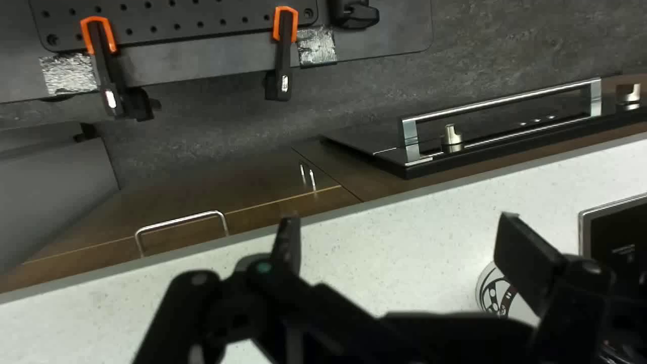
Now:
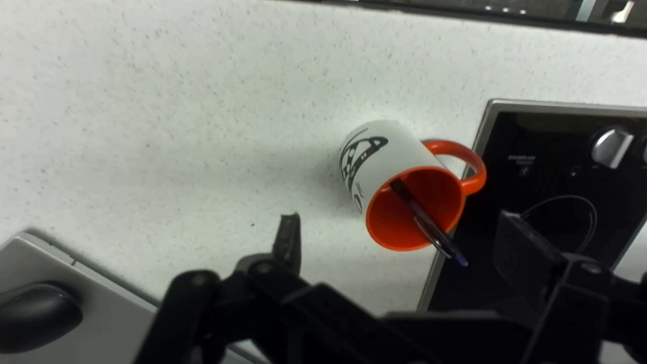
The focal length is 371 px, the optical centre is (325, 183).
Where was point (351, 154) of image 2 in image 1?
[492, 294]
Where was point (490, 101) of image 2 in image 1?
[580, 214]
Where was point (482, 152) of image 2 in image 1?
[590, 253]
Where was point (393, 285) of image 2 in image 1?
out of view
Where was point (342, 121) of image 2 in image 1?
[472, 266]
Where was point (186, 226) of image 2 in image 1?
out of view
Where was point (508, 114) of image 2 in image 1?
[600, 218]
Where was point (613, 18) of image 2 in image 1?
out of view
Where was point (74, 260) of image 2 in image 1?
out of view
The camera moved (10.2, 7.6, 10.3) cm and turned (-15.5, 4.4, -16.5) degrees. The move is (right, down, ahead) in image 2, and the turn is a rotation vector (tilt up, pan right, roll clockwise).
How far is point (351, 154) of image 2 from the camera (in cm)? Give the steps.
In image 1: (492, 294)
Lens distortion: small
Corrected for the turn = (492, 294) rotated by (15.5, -4.4, 16.5) degrees = (430, 225)
Disparity in x = 430 - 351 = 79 px
Pixels from centre = 430 - 325 = 105 px
Depth = (focal length * move right - pixels from centre * move ahead) / disparity = (371 * 10.2 - 105 * 10.3) / 79 = (3784.2 - 1081.5) / 79 = 2702.7 / 79 = 34.2 cm
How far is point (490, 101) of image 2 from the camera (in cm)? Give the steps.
In image 1: (580, 214)
Lens distortion: small
Corrected for the turn = (580, 214) rotated by (15.5, -4.4, 16.5) degrees = (534, 179)
Disparity in y = 179 - 101 = 78 px
Pixels from centre = 179 - 183 = -4 px
Depth = (focal length * move down - pixels from centre * move ahead) / disparity = (371 * 7.6 - (-4) * 10.3) / 78 = (2819.6 - (-41.2)) / 78 = 2860.8 / 78 = 36.7 cm
